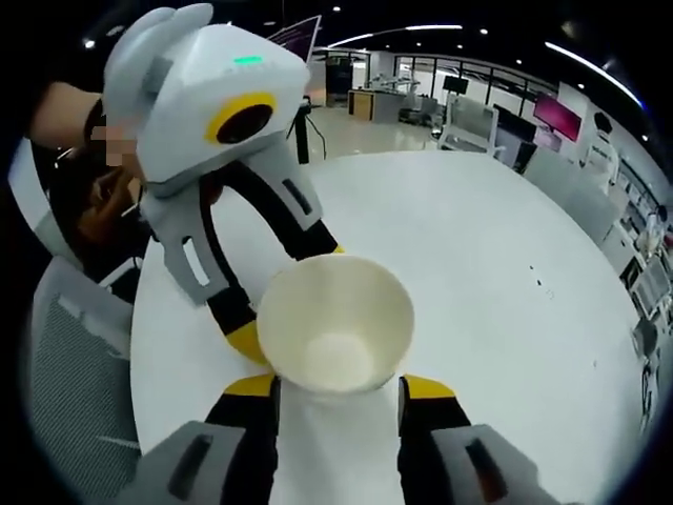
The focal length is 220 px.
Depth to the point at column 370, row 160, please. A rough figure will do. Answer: Somewhere near 52 centimetres.
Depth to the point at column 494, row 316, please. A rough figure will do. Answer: Somewhere near 22 centimetres.
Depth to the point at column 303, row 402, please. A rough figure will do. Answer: Somewhere near 17 centimetres.
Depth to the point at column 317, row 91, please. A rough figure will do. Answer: Somewhere near 395 centimetres.
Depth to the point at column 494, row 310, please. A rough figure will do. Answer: Somewhere near 23 centimetres.
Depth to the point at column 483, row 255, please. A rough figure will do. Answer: Somewhere near 29 centimetres.
